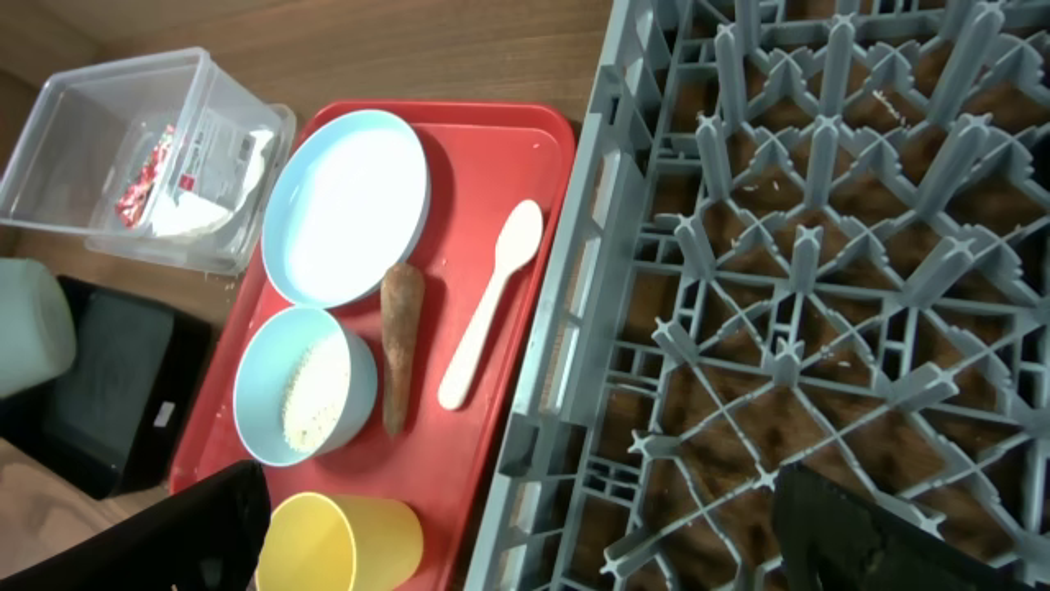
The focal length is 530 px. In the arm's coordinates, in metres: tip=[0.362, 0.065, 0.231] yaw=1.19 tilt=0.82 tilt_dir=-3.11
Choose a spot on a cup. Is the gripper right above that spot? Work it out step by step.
Cup: pixel (337, 544)
Spot straight below the gripper: (682, 470)
Error right in the image ≈ -0.228 m
Error up in the image ≈ -0.050 m
Image right, in the arm's axes = (cos(yaw), sin(yaw)) = (cos(1.19), sin(1.19)) = (0.372, 0.928)
Image up, in the arm's axes = (-sin(yaw), cos(yaw)) = (-0.928, 0.372)
Move = error right × image right + error up × image up = -0.228 × (0.372, 0.928) + (-0.050) × (-0.928, 0.372) = (-0.038, -0.230) m
Target = tip + move = (0.362, 0.065) + (-0.038, -0.230) = (0.324, -0.165) m
Length of the move = √((-0.038)² + (-0.230)²) = 0.233 m
Lined up (within 0.02 m)? 0.233 ≥ 0.02, so no
